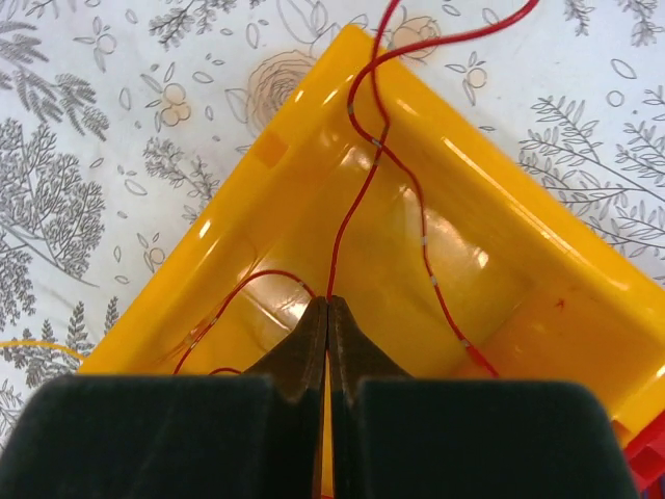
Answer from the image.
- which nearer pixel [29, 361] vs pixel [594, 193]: pixel [594, 193]
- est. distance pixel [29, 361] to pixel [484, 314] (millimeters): 220
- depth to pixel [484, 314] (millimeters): 175
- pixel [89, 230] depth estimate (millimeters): 188
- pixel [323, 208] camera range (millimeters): 174
